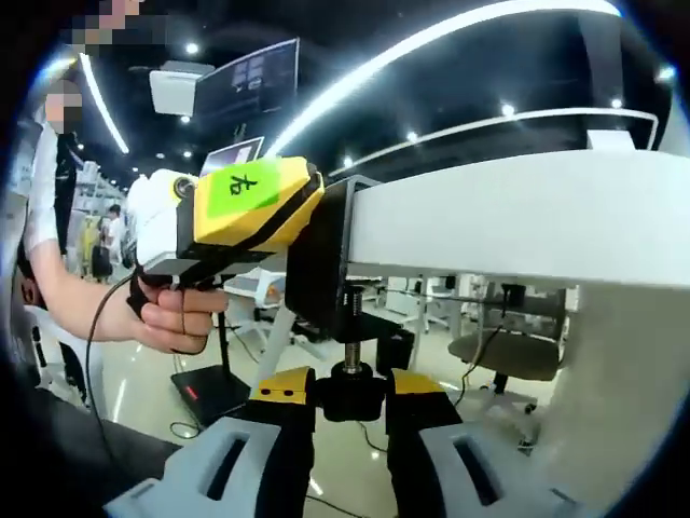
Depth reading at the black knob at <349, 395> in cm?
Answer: 9.2 cm
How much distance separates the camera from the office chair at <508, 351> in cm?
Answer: 75.5 cm
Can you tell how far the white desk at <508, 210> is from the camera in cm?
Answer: 3.8 cm
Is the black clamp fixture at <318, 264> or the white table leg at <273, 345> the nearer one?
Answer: the black clamp fixture
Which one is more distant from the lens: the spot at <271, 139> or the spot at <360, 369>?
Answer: the spot at <271, 139>
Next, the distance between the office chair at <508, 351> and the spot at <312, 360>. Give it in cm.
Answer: 128.7 cm
